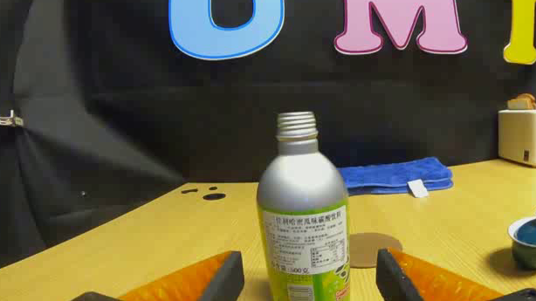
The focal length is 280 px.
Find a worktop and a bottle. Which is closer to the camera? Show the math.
Worktop: pixel (116, 262), depth: about 28.1 cm
Bottle: pixel (305, 242), depth: about 16.7 cm
Comparison: 16.7 < 28.1
Answer: bottle
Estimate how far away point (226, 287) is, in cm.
11.8
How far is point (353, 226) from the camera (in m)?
0.418
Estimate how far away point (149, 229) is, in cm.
40.5
